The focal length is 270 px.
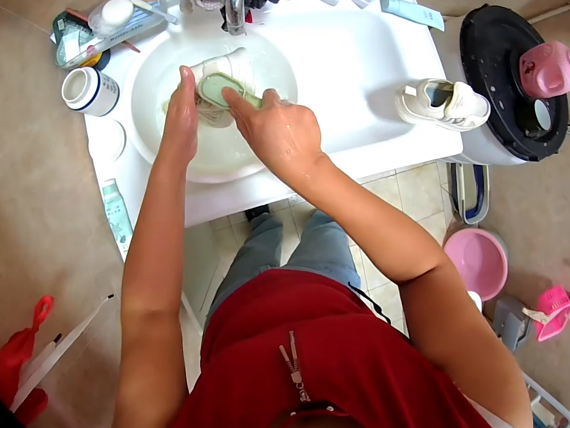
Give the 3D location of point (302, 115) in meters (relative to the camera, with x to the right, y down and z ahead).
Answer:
(0.020, -0.113, 0.299)

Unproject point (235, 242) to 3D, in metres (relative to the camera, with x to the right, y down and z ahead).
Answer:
(-0.231, 0.133, 1.261)

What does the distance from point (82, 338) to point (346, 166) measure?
0.58 meters

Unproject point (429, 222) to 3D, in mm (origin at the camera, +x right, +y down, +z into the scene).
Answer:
(846, 50, 1441)

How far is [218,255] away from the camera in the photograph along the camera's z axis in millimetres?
1174

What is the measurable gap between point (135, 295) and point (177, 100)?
0.832ft

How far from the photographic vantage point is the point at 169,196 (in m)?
0.33

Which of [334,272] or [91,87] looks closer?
[91,87]

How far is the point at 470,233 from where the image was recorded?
4.564 ft

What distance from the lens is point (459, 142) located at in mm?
532

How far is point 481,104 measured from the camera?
47.6cm

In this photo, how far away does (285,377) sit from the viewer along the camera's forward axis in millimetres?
229

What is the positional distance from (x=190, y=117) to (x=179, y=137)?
0.096 ft

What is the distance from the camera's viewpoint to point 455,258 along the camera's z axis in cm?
144.2

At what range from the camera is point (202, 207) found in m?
0.50

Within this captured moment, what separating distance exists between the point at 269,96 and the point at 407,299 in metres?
0.32

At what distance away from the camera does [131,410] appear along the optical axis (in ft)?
0.62

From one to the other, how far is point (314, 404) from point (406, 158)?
505mm

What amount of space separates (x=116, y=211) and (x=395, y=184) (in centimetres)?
128.9
